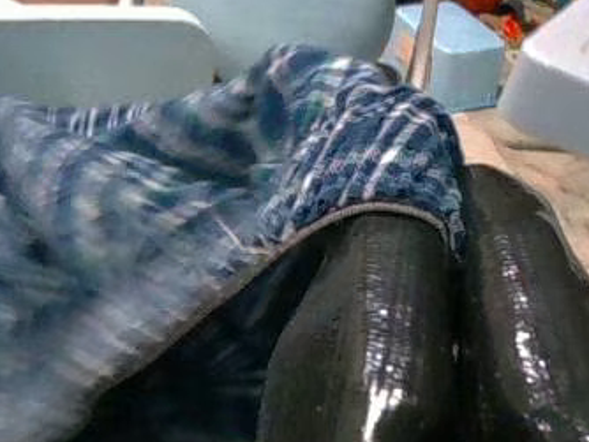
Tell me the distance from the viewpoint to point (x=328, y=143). Around 0.088m
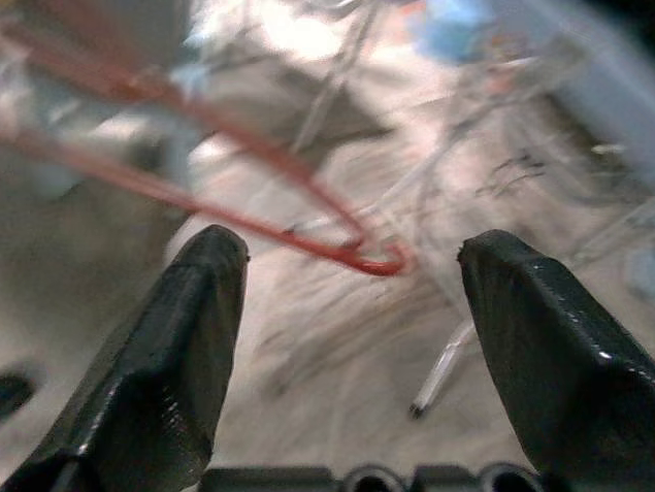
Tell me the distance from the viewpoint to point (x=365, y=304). Around 0.979m
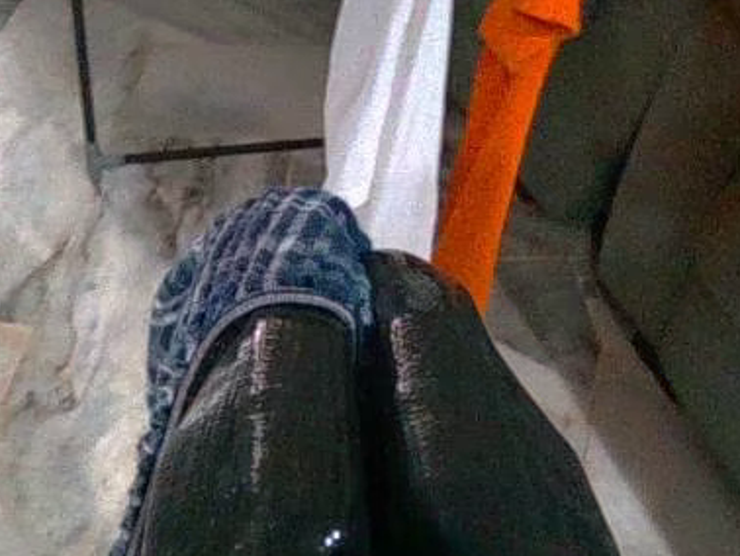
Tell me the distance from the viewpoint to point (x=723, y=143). Around 0.899m
